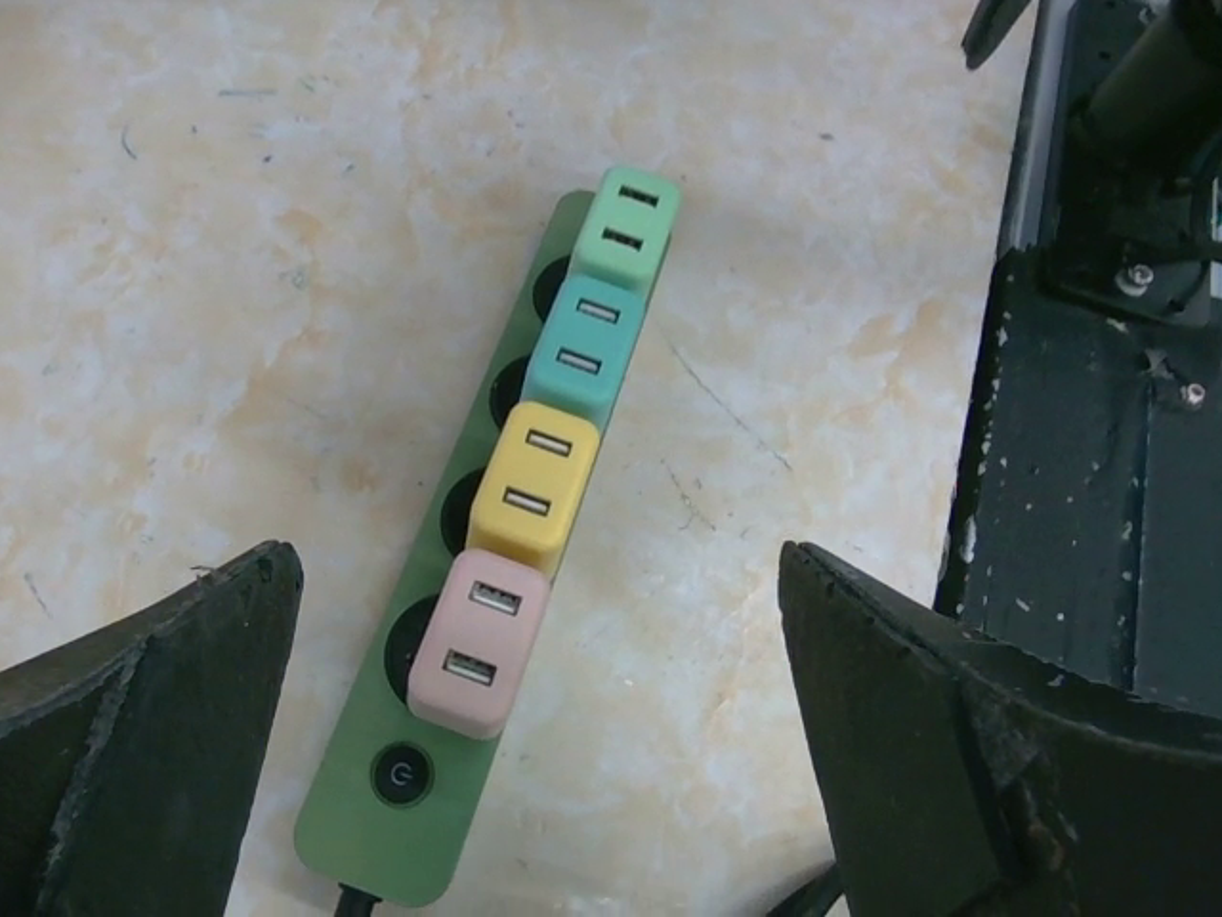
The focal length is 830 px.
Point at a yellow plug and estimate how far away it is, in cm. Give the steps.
Position in the image: (537, 476)
Endpoints: (508, 556), (560, 411)
Size in pixels = √((560 − 508)² + (556 − 411)²) = 154 px
Actual size ≈ 4.2 cm
Depth = focal length × actual size ÷ size in pixels = 830 × 4.2 ÷ 154 = 22.6 cm
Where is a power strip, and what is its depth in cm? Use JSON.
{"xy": [390, 803], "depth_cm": 22.6}
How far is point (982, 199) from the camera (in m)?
0.37
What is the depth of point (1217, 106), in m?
0.33
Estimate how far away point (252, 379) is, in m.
0.30
